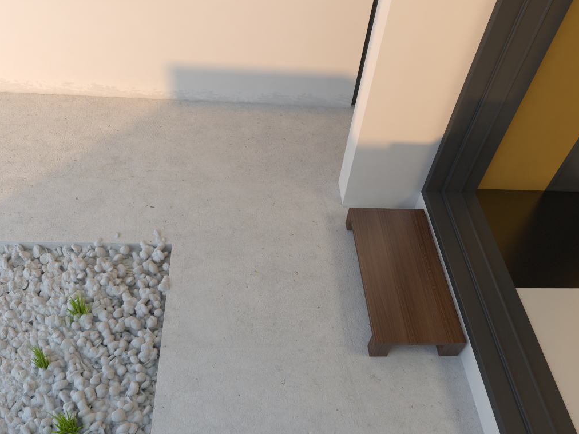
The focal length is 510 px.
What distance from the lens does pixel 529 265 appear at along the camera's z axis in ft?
6.91

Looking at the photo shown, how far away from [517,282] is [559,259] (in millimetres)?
267

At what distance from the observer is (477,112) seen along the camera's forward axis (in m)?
2.06

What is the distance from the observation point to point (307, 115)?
294 centimetres

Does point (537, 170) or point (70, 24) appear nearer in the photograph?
point (537, 170)

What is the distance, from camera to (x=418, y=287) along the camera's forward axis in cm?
201

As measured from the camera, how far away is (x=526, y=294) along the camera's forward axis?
1.99 metres

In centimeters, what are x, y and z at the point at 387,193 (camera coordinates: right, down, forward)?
(46, -11, 241)

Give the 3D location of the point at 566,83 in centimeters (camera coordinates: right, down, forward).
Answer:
(109, -52, 204)

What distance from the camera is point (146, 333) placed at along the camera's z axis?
1901 mm

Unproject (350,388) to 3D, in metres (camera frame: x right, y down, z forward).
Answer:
(0.22, 0.62, 1.78)

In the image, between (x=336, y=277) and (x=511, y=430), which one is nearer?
(x=511, y=430)

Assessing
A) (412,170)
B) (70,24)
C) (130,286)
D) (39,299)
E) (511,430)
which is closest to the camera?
(511,430)

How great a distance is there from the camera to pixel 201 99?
2.94 m

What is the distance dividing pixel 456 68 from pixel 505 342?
104cm

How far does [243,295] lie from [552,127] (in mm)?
1487

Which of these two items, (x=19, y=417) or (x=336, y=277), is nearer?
(x=19, y=417)

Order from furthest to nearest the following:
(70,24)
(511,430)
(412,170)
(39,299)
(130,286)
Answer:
(70,24)
(412,170)
(130,286)
(39,299)
(511,430)

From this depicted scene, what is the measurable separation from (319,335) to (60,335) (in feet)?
3.16

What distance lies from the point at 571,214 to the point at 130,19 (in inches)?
91.2

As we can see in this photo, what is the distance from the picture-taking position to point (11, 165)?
2430mm

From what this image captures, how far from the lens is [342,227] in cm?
234

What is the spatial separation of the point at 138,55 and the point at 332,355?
6.14 ft
